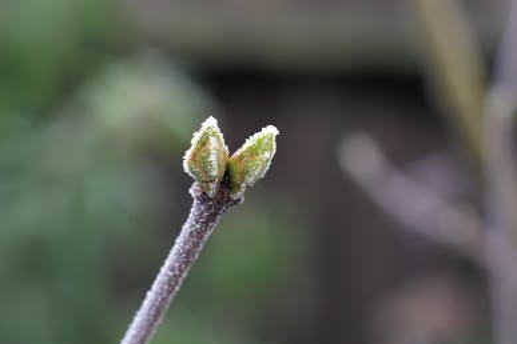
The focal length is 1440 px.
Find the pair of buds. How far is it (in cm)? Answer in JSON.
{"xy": [219, 162], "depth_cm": 18.6}
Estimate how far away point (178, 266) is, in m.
0.181
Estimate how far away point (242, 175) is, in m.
0.186
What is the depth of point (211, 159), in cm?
18.5
